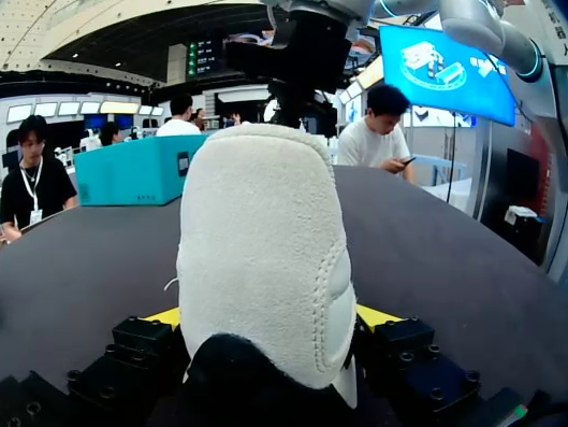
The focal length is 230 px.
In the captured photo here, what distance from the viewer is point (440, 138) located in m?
3.06

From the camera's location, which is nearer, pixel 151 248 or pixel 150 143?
pixel 151 248

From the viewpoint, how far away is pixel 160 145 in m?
0.38

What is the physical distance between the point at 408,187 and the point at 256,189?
0.65m

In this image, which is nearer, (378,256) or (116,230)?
(378,256)

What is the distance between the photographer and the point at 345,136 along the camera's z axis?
128.3 centimetres

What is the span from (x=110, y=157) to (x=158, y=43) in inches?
284.33

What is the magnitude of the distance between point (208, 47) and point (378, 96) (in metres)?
6.83

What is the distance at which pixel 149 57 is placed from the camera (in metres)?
4.88

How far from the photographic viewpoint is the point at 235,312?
5.4cm

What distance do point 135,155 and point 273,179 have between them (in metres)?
0.44

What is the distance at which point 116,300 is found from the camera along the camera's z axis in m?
0.15

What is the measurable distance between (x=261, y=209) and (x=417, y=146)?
4597 mm

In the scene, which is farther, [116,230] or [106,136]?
[106,136]

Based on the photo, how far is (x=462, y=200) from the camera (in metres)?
1.49

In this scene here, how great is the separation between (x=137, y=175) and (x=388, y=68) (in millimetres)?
1686

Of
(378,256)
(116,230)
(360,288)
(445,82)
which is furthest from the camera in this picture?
(445,82)

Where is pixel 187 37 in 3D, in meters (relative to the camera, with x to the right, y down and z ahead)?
(-2.811, -5.336, 4.825)

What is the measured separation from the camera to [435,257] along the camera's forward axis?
0.23 meters

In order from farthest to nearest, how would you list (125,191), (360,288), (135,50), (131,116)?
1. (131,116)
2. (135,50)
3. (125,191)
4. (360,288)

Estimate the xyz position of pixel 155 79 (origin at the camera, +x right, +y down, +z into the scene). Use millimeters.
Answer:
(-4160, -4470, 5619)

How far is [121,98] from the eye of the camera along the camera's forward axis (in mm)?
5071

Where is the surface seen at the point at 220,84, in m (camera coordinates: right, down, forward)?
(-1.963, -4.113, 6.186)
